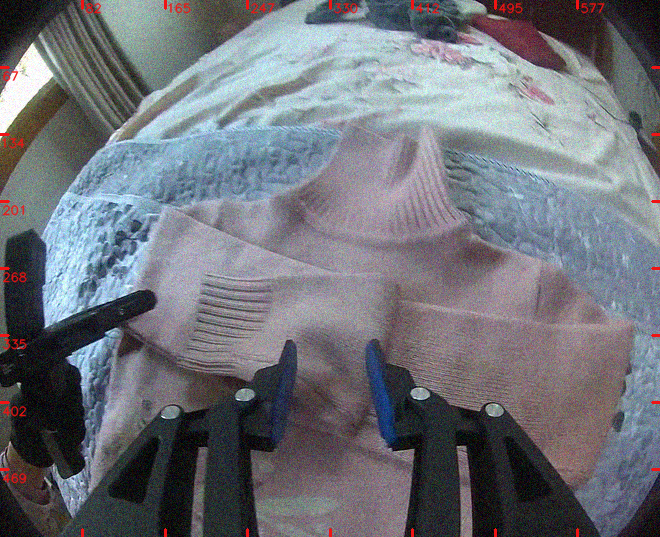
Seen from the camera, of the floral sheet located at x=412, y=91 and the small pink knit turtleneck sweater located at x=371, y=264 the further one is the floral sheet.
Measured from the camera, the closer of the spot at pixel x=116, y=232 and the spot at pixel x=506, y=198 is the spot at pixel x=506, y=198.
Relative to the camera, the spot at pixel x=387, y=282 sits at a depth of 7 inches.
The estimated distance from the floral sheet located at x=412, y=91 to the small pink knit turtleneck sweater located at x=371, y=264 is 13 inches.
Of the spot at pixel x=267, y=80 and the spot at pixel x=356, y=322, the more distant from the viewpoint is the spot at pixel x=267, y=80.
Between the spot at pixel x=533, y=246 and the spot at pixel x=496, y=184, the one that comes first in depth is the spot at pixel x=533, y=246.
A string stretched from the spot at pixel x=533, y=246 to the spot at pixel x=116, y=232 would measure 21 inches.
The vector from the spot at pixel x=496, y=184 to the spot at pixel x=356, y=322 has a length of 9 inches.
